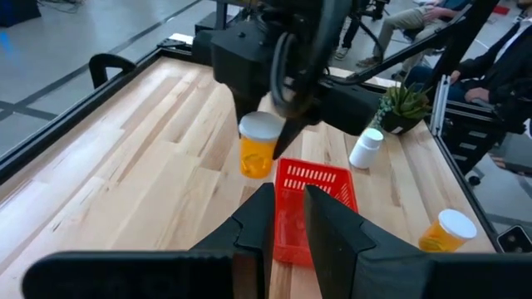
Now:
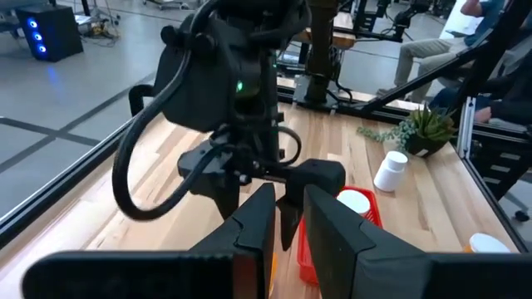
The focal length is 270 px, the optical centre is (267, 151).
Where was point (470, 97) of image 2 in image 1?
[444, 75]
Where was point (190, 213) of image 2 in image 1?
[158, 194]
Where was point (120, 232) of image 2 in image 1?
[79, 214]
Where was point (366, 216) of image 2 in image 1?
[342, 195]
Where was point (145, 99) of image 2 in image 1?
[108, 69]
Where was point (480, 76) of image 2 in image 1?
[455, 54]
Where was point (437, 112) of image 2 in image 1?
[413, 89]
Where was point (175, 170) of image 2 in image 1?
[142, 147]
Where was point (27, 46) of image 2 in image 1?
out of view
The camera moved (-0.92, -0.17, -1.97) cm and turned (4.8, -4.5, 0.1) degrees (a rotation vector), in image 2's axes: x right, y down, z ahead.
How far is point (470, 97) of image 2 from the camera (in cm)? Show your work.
Match in image 1: (444, 75)
Lens distortion: small
Corrected for the turn = (444, 75) rotated by (-4.8, 4.5, -0.1) degrees = (472, 95)
Disparity in x = 472 - 470 = 2 px, too small to triangulate
Estimated depth ~ 66.0 cm
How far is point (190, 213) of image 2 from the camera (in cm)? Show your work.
Match in image 1: (158, 194)
Lens distortion: small
Corrected for the turn = (158, 194) rotated by (-4.8, 4.5, -0.1) degrees = (180, 216)
Disparity in x = 180 - 190 = -10 px
Pixels from centre = 180 - 267 = -87 px
Depth = (focal length * move right - pixels from centre * move ahead) / disparity = (270 * (-0.92) - (-87) * (-1.97)) / (-10) = (-248.4 - 171.39) / (-10) = -419.79 / (-10) = 42.0 cm
